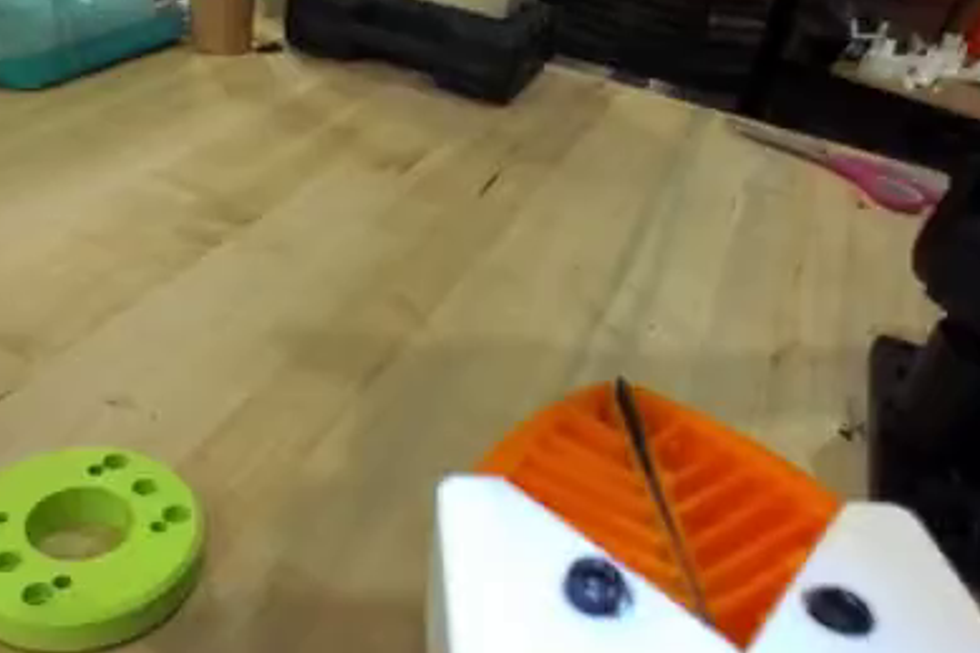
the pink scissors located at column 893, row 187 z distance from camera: 0.816 m
